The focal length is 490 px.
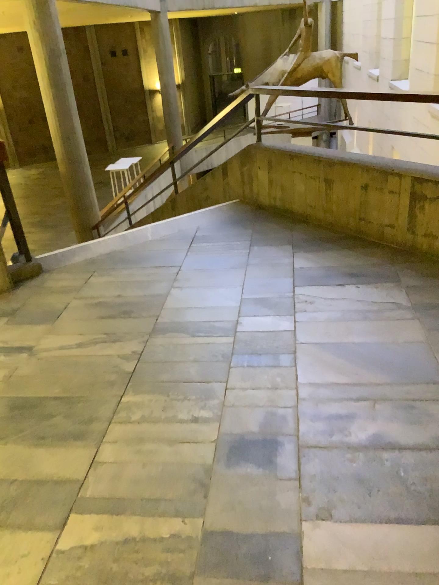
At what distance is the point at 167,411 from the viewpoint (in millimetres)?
2020

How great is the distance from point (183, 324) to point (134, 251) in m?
1.21

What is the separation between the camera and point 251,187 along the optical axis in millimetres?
4336

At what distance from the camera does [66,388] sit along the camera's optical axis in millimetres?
2229

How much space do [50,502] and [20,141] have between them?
2319mm

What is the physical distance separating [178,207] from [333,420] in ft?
9.87

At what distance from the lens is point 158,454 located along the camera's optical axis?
181 centimetres

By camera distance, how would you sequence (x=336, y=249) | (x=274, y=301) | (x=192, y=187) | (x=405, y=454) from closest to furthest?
(x=405, y=454) → (x=274, y=301) → (x=336, y=249) → (x=192, y=187)

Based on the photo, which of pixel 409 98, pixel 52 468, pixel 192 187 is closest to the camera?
pixel 52 468

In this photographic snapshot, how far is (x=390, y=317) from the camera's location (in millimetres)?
2473

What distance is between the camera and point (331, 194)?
3572 mm

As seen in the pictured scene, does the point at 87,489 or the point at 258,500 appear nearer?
the point at 258,500

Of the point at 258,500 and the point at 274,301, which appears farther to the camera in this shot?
the point at 274,301

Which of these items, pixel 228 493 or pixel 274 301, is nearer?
pixel 228 493

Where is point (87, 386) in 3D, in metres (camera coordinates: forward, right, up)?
(2.23, -0.60, -0.46)

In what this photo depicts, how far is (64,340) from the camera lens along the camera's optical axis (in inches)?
103

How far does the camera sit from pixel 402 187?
3.04m

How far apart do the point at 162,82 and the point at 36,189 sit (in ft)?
4.45

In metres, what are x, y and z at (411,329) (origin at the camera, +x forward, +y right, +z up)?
(2.36, 0.94, -0.21)

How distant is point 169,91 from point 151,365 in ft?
8.44

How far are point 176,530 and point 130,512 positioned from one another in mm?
175

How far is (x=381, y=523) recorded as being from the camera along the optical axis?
147cm

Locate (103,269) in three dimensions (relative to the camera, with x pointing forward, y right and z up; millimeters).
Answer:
(3410, -811, 116)
